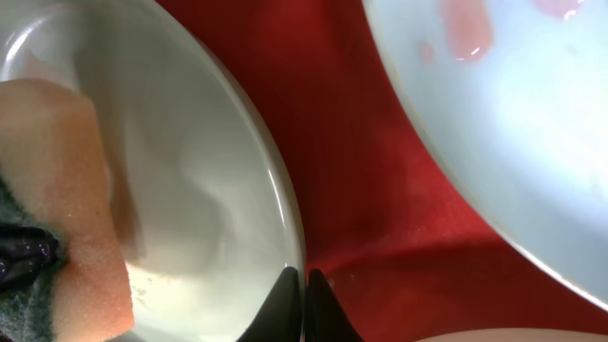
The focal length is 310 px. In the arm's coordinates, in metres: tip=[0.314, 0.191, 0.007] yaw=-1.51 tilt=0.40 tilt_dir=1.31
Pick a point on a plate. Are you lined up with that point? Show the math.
Plate: at (205, 207)
Spot straight below the gripper: (316, 257)
Error right in the picture ≈ -0.044 m
Error up in the picture ≈ 0.013 m
Picture right, in the arm's axes = (cos(yaw), sin(yaw)) = (cos(-1.51), sin(-1.51)) = (0.061, -0.998)
Picture up, in the arm's axes = (-sin(yaw), cos(yaw)) = (0.998, 0.061)
Move = error right × picture right + error up × picture up = -0.044 × (0.061, -0.998) + 0.013 × (0.998, 0.061) = (0.010, 0.045) m
Goal = tip + move = (0.314, 0.191) + (0.010, 0.045) = (0.324, 0.236) m
Length of the move = √(0.010² + 0.045²) = 0.046 m
Lined up (within 0.02 m)? 0.046 ≥ 0.02, so no
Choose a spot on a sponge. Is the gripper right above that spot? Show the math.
Sponge: at (72, 308)
Spot straight below the gripper: (316, 257)
Error right in the picture ≈ -0.079 m
Error up in the picture ≈ -0.019 m
Picture right, in the arm's axes = (cos(yaw), sin(yaw)) = (cos(-1.51), sin(-1.51)) = (0.061, -0.998)
Picture up, in the arm's axes = (-sin(yaw), cos(yaw)) = (0.998, 0.061)
Move = error right × picture right + error up × picture up = -0.079 × (0.061, -0.998) + (-0.019) × (0.998, 0.061) = (-0.024, 0.078) m
Goal = tip + move = (0.314, 0.191) + (-0.024, 0.078) = (0.290, 0.269) m
Length of the move = √((-0.024)² + 0.078²) = 0.082 m
Lined up (within 0.02 m)? 0.082 ≥ 0.02, so no
